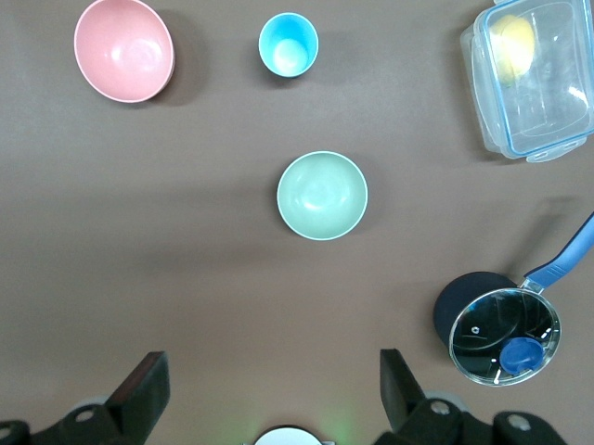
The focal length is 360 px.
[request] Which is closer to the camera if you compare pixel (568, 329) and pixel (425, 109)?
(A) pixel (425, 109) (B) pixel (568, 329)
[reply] A
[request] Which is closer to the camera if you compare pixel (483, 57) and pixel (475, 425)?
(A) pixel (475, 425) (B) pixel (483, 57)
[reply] A
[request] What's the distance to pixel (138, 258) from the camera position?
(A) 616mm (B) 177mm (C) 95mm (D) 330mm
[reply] A
